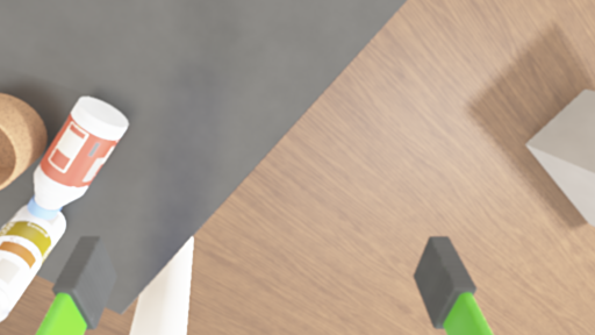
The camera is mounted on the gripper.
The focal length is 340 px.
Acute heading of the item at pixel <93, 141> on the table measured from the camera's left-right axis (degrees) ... 51
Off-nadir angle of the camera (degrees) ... 28
